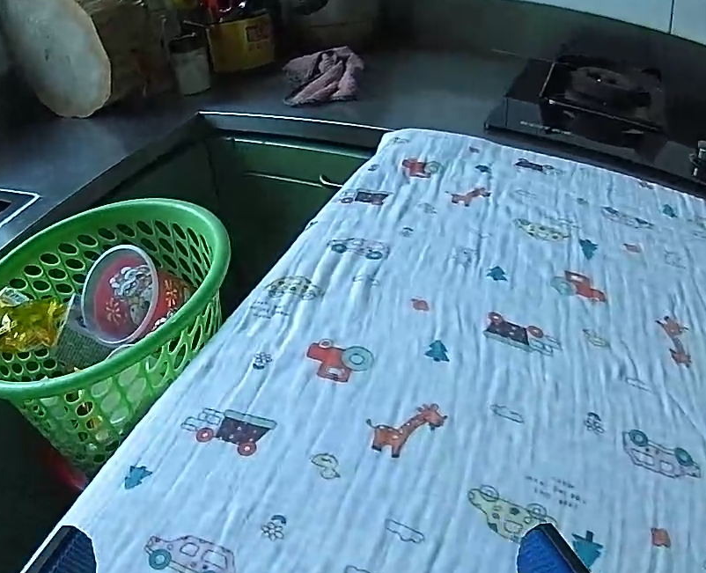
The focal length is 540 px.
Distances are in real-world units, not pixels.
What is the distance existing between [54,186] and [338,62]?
47.8cm

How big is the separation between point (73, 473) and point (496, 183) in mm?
597

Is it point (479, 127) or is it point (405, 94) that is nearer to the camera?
point (479, 127)

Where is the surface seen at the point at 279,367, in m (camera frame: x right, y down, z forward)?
(-0.049, 0.054, 0.357)

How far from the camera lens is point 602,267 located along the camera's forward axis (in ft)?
1.42

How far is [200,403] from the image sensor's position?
0.34 meters

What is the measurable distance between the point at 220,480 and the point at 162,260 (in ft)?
1.09

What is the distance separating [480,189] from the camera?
1.762 feet

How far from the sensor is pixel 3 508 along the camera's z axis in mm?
595

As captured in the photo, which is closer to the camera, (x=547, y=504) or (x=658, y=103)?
(x=547, y=504)

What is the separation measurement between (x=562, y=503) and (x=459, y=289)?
18.9 cm

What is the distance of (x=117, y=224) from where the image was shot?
0.54 metres

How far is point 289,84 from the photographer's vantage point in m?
0.89

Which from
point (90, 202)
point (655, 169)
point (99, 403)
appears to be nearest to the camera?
point (99, 403)

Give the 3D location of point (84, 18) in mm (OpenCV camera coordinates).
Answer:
(-403, -446, 712)

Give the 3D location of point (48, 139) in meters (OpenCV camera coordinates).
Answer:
(-0.526, -0.284, 0.834)

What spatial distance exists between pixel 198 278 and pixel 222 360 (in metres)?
0.20

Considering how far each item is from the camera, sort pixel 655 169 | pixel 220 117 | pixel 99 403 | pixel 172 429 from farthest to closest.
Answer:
pixel 220 117 > pixel 655 169 > pixel 99 403 > pixel 172 429

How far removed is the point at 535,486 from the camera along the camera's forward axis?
0.909 ft

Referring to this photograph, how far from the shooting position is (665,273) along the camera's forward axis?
42.5 centimetres

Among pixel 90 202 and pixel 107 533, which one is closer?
pixel 107 533

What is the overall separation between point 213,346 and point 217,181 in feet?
1.91

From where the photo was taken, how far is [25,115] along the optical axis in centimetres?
97.9
